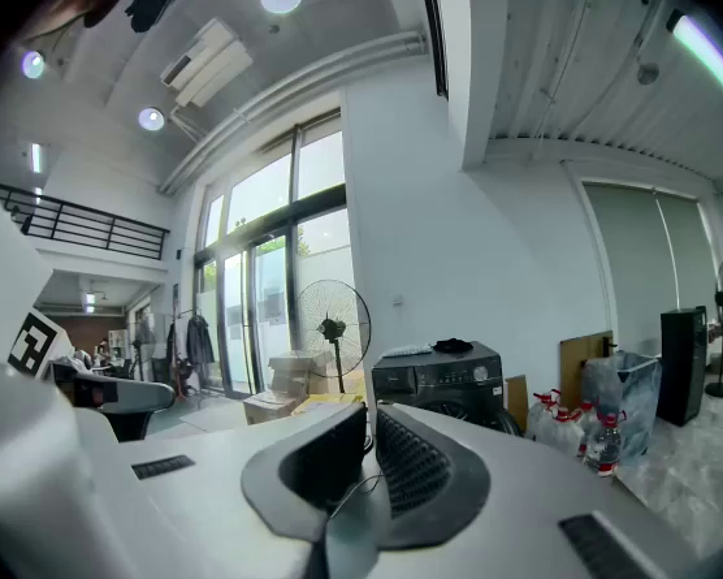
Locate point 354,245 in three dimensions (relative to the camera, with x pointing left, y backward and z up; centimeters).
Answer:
(6.8, -180.0, 40.9)

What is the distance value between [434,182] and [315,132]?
7.218 ft

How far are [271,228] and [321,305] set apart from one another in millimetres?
1652

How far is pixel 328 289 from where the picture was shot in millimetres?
1541

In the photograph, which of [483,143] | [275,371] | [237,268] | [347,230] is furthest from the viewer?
[237,268]

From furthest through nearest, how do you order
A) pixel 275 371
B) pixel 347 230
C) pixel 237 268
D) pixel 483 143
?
pixel 237 268
pixel 347 230
pixel 275 371
pixel 483 143

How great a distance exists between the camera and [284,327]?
2354mm

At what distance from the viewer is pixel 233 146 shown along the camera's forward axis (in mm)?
2793

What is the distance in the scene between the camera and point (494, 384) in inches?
26.35

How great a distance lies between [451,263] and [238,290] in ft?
9.284

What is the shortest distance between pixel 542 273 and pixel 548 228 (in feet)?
1.375

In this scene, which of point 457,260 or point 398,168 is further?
point 398,168

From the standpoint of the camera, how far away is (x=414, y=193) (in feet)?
5.466

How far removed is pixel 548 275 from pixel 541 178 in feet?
3.049

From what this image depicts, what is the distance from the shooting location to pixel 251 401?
1.449m

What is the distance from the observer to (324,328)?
1509mm

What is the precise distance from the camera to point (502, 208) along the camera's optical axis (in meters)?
1.399

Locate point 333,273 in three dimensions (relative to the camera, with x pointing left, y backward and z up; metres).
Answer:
(0.311, -2.175, 0.174)

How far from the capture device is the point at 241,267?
2.714 m

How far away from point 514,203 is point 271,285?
2.830m

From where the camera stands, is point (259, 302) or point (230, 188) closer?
point (259, 302)

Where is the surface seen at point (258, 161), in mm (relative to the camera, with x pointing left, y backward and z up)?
(1793, -2919, 2212)
